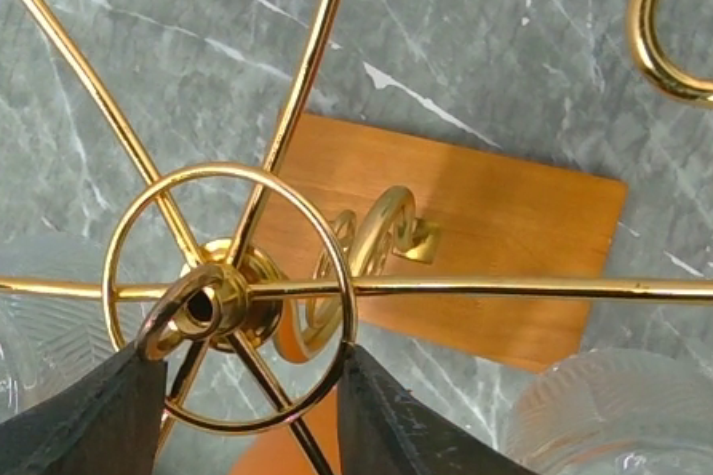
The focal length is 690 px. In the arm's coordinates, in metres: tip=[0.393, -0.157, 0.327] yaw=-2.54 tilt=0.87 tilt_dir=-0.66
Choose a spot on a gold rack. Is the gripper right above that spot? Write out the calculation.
Gold rack: pixel (232, 301)
Spot straight below the gripper: (243, 353)
Offset right in the image ≈ 0.001 m
Offset up in the image ≈ 0.012 m
Image right, in the arm's axes = (cos(yaw), sin(yaw)) = (cos(-2.54), sin(-2.54)) = (-0.824, -0.566)
Image up, in the arm's axes = (-sin(yaw), cos(yaw)) = (0.566, -0.824)
Move = offset right × image right + offset up × image up = 0.001 × (-0.824, -0.566) + 0.012 × (0.566, -0.824) = (0.006, -0.010) m
Goal = tip + move = (0.393, -0.157) + (0.006, -0.010) = (0.399, -0.167) m
Length of the move = √(0.006² + (-0.010)²) = 0.012 m
Lined up (within 0.02 m)? 0.012 < 0.02, so yes
